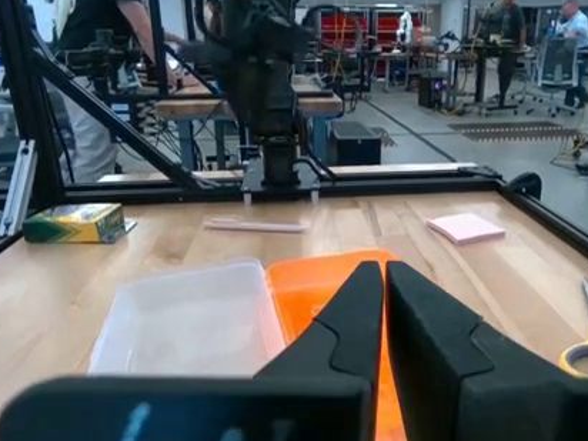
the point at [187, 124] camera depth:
7.1 feet
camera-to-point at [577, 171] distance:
13.0 feet
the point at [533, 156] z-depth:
13.4 feet
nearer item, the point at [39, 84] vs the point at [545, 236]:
the point at [545, 236]
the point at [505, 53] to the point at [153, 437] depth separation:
16.5 feet
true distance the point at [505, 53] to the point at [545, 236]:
17.5 feet
